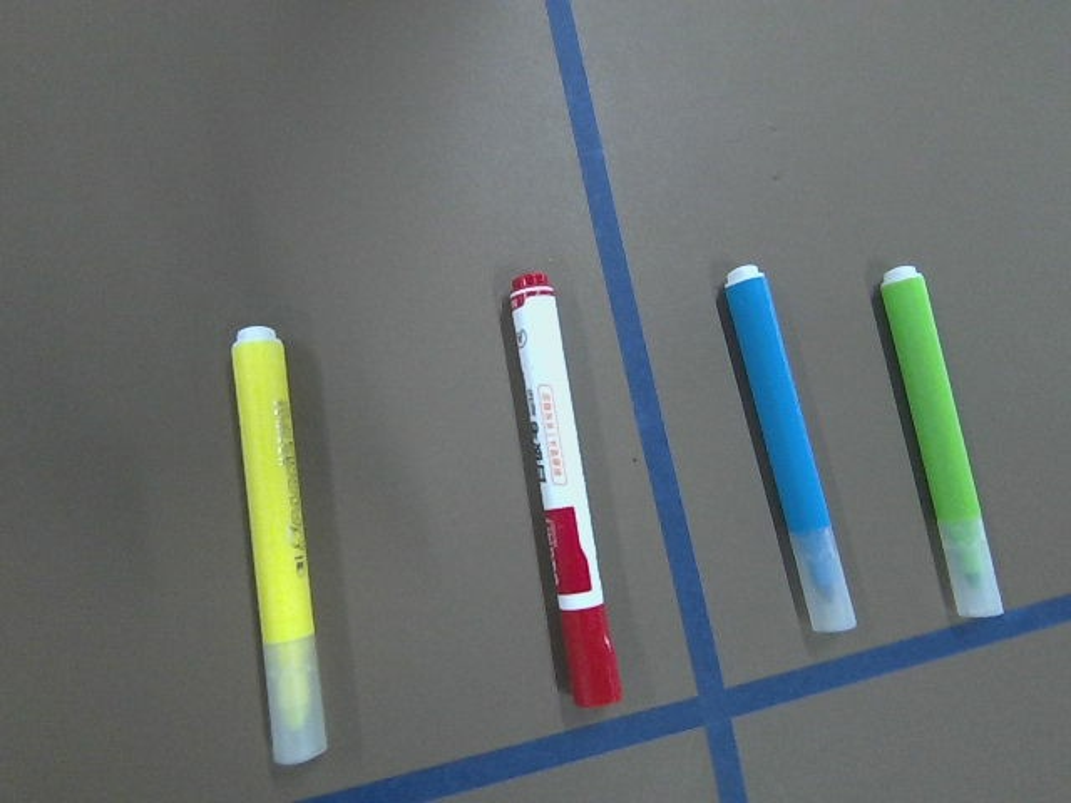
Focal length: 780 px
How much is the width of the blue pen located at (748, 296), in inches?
0.6 in
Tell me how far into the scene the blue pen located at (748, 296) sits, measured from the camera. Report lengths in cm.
28.3 cm
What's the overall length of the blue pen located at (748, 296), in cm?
13.4 cm
